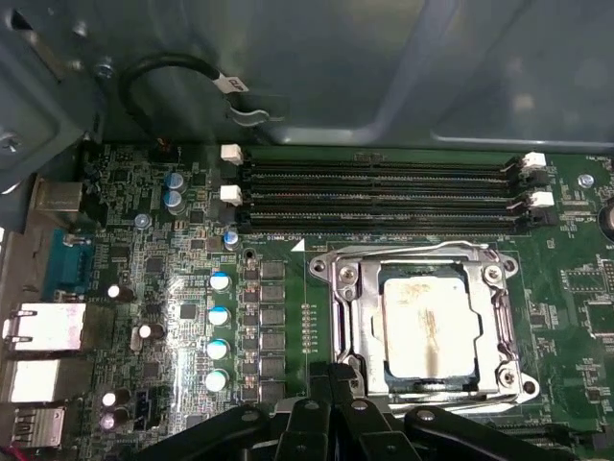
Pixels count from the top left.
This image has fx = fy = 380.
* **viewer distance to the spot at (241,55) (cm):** 14.0
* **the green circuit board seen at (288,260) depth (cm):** 17.8
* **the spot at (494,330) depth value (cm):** 17.1
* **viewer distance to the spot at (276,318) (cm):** 16.4
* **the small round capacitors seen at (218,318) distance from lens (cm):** 16.0
